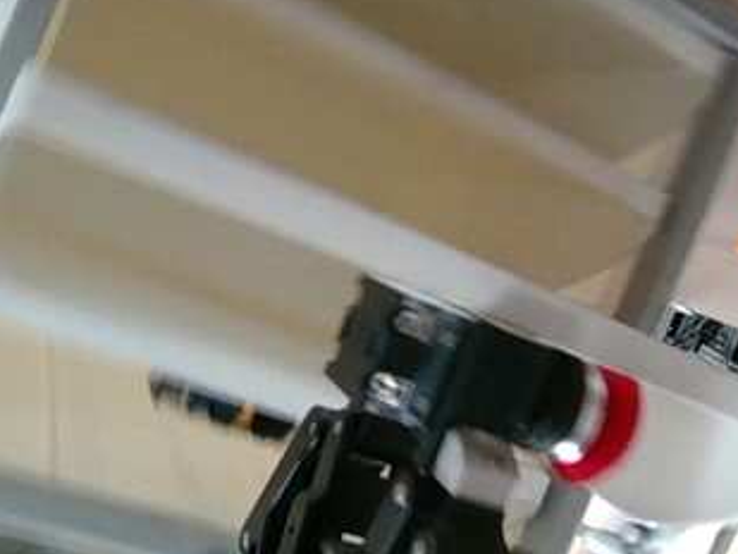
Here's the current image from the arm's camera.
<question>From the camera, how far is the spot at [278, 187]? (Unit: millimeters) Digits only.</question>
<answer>255</answer>
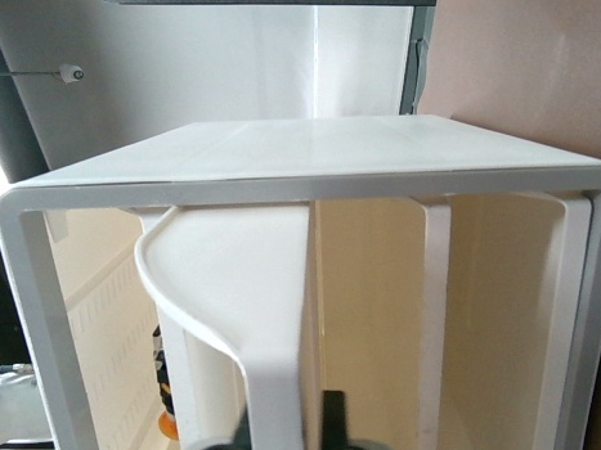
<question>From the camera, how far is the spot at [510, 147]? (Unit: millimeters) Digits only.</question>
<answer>280</answer>
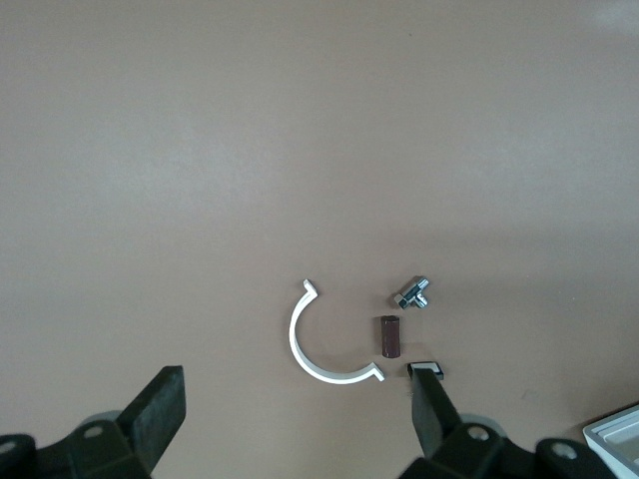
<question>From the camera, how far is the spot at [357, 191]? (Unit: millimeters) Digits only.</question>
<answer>598</answer>
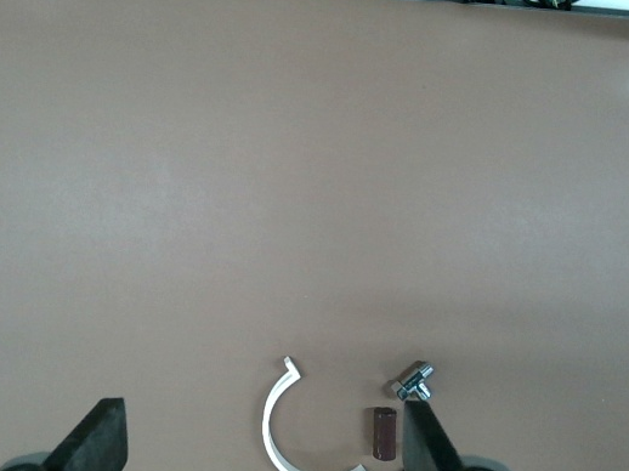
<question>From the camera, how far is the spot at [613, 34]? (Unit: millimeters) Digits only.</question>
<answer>662</answer>
